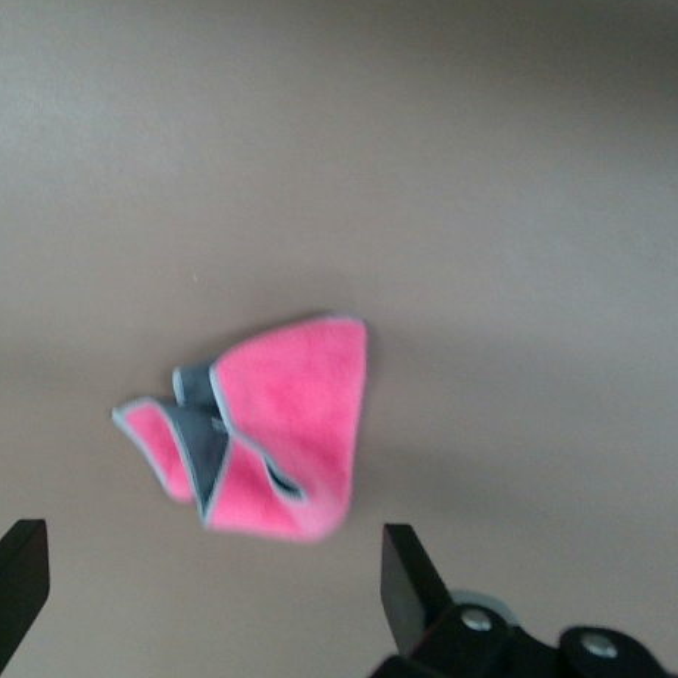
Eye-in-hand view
[request] Tell me the along-axis distance from the gripper's tips to the towel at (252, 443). No need to be exact.
[reply] 8 inches.
